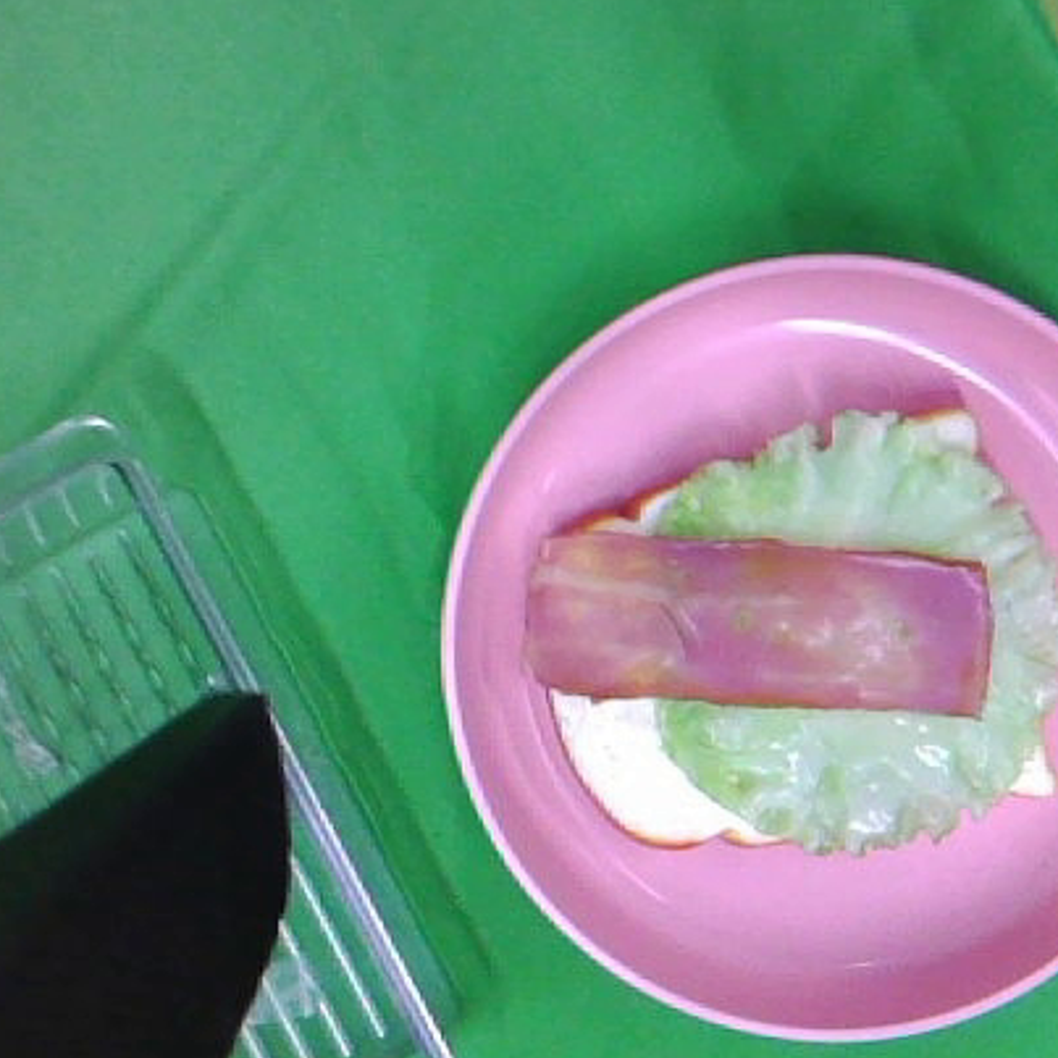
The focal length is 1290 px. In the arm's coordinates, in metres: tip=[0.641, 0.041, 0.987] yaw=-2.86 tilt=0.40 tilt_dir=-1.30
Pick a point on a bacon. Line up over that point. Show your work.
Bacon: pixel (760, 626)
Where the gripper would land: (690, 588)
Gap right in the picture ≈ 0.019 m
Gap up in the picture ≈ -0.010 m
Picture right, in the arm's axes = (cos(yaw), sin(yaw)) = (cos(-2.86), sin(-2.86)) = (-0.961, -0.278)
Picture up, in the arm's axes = (-sin(yaw), cos(yaw)) = (0.278, -0.961)
Move = gap right · picture right + gap up · picture up = 0.019 · (-0.961, -0.278) + (-0.010) · (0.278, -0.961) = (-0.021, 0.004) m
Target = tip + move = (0.641, 0.041) + (-0.021, 0.004) = (0.620, 0.045) m
Length of the move = √((-0.021)² + 0.004²) = 0.021 m
Lined up to begin with (within 0.02 m)? 0.021 ≥ 0.02, so no
